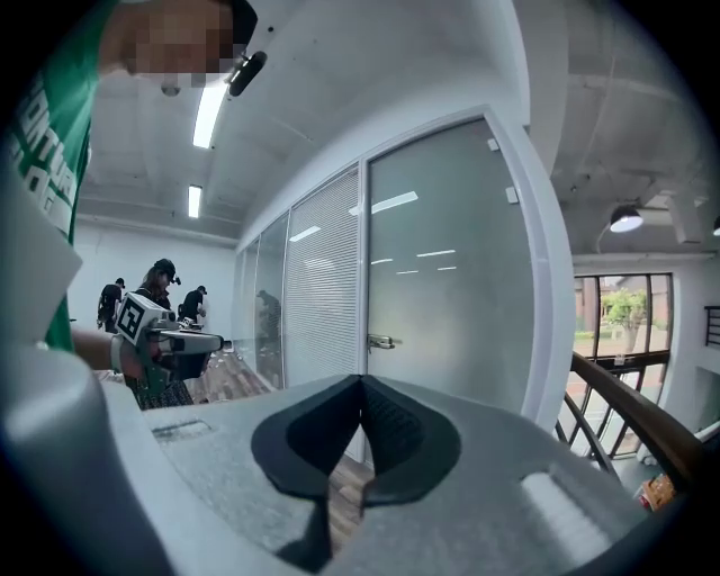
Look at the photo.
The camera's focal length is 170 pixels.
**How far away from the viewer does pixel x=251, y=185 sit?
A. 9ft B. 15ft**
A. 9ft

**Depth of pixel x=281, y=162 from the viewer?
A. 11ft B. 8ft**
B. 8ft

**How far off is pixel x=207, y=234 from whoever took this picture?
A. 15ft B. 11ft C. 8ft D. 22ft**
B. 11ft

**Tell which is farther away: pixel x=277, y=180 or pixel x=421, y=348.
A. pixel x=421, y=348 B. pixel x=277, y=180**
B. pixel x=277, y=180

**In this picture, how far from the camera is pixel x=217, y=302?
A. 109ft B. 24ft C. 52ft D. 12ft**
D. 12ft

